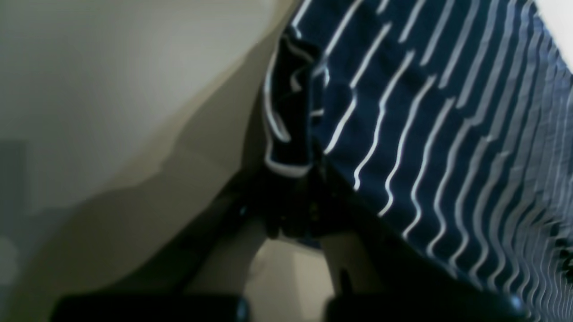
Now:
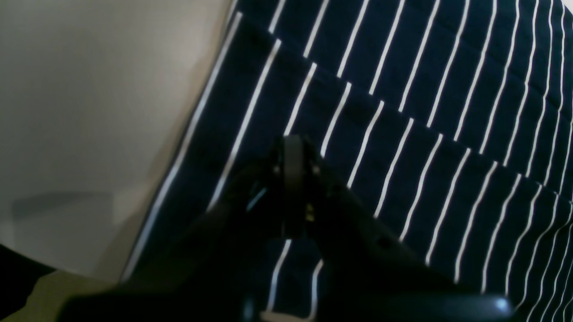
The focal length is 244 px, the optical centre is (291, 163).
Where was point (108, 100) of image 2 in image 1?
[75, 197]
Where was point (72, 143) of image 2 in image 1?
[12, 250]
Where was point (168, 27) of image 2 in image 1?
[172, 114]
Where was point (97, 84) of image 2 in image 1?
[63, 175]
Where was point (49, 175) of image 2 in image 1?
out of view
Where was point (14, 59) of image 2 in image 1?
out of view
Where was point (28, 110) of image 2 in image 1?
out of view
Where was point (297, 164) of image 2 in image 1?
on the gripper
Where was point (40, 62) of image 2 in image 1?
out of view
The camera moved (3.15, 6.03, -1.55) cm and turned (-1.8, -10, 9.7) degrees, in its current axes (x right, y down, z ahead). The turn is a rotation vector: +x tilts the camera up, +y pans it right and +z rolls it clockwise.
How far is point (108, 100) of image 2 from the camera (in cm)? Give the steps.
In image 1: (75, 197)
Lens distortion: small
Without the rotation = (75, 197) rotated by (1.8, 10, -9.7) degrees = (149, 214)
Shift in y = 214 − 100 = 114 px
Pixels from centre = 214 − 163 = 51 px
Depth = (focal length × move down − pixels from centre × move ahead) ÷ shift = (244 × 6.03 − 51 × (-1.55)) ÷ 114 = (1471.32 − (-79.05)) ÷ 114 = 1550.37 ÷ 114 = 13.6 cm
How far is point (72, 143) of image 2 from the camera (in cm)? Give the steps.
In image 1: (12, 250)
Lens distortion: too large to triangulate
Depth ≈ 13.1 cm
